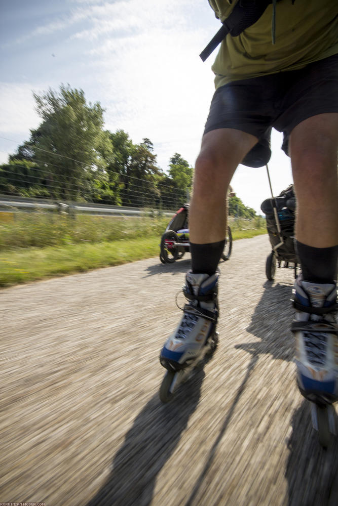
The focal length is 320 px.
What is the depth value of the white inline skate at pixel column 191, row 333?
749mm
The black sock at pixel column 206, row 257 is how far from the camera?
801mm
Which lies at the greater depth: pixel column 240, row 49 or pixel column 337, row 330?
pixel column 240, row 49
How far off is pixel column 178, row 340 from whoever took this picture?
730mm
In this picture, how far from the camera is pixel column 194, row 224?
805mm
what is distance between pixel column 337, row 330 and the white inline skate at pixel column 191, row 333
309mm
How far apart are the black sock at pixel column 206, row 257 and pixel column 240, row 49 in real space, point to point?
529mm
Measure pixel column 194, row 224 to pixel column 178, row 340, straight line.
282mm
